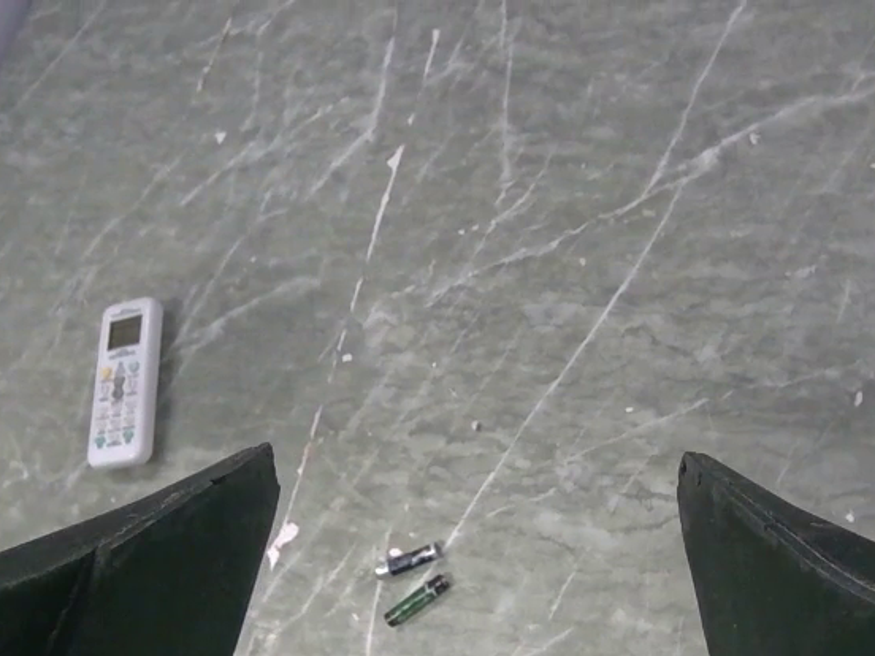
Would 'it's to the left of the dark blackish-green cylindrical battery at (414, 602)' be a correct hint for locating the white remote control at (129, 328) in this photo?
yes
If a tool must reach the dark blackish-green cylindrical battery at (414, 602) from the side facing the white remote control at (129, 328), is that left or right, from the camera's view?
left
